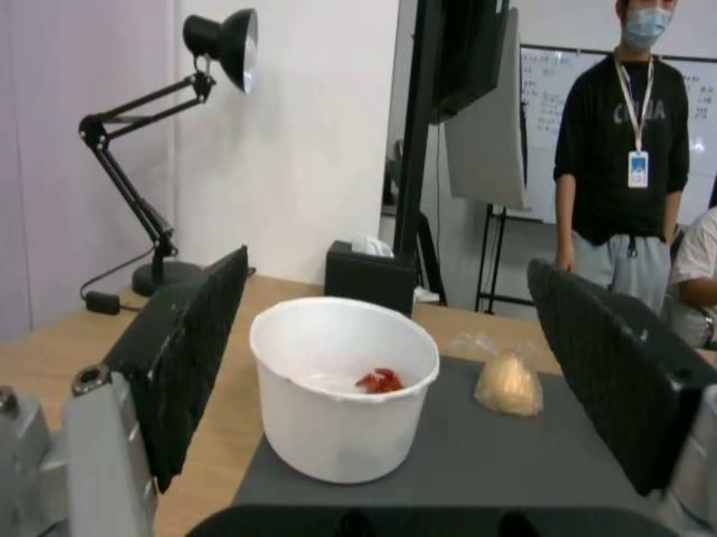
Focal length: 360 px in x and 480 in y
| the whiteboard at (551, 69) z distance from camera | 255 cm |
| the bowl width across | 19 cm |
